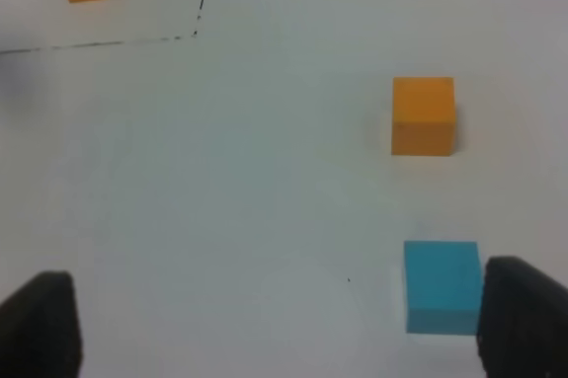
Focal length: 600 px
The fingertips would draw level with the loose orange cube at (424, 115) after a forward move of twenty-five centimetres.
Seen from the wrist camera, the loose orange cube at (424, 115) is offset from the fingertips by eleven centimetres right.
